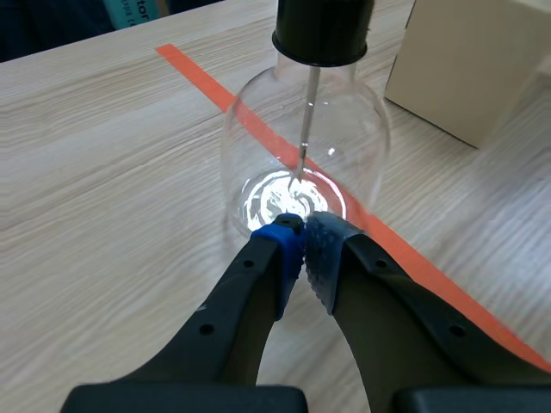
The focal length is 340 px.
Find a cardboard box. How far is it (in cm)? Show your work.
Position in the image: (471, 55)
Edges: (410, 18), (531, 84)
Size in pixels = √((531 - 410)² + (84 - 18)²) = 138 px
Actual size ≈ 9.6 cm
Distance = focal length · actual size / size in pixels = 340 · 9.6 / 138 = 23.7 cm
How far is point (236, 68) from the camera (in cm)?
32.8
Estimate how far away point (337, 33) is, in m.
0.12
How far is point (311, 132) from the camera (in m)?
0.15
